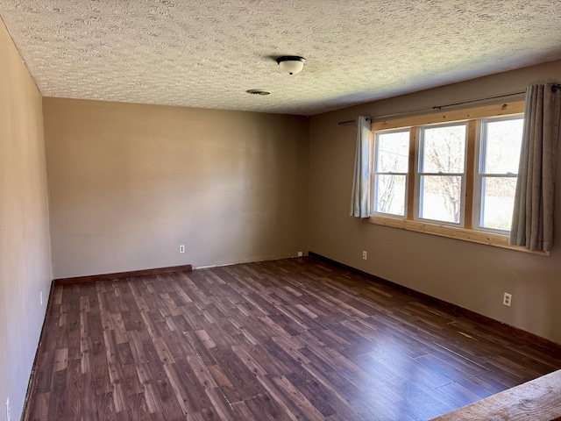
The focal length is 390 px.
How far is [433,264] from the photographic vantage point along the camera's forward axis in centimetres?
427

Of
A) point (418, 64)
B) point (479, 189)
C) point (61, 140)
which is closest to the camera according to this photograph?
point (418, 64)

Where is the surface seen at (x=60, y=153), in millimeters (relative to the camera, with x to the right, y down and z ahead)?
(-2735, -704, 4801)

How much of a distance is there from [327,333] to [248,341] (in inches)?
28.4

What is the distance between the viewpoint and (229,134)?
228 inches

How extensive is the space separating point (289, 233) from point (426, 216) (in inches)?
100

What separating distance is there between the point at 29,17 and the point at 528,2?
2747mm

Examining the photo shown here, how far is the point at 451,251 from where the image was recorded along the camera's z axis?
405cm

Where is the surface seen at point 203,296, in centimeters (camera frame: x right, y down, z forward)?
(-90, 101, 454)

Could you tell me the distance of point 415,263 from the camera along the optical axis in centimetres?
452

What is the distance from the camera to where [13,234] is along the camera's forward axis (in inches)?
92.0

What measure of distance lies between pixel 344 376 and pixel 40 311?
2.72 m

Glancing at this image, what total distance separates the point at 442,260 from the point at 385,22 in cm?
274

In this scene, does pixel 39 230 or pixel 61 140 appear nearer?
pixel 39 230

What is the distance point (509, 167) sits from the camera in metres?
3.54

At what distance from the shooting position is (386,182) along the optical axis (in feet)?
16.5

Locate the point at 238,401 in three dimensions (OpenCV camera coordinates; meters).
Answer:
(-0.27, 1.22, 2.47)

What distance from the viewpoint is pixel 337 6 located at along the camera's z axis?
6.82 ft

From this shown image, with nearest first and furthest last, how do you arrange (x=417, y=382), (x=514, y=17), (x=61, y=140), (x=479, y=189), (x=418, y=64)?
(x=514, y=17)
(x=417, y=382)
(x=418, y=64)
(x=479, y=189)
(x=61, y=140)

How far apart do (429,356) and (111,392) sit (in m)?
2.37

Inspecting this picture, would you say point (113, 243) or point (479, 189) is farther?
point (113, 243)

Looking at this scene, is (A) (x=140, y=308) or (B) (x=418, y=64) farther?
(A) (x=140, y=308)

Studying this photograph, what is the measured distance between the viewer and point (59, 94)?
4523 mm
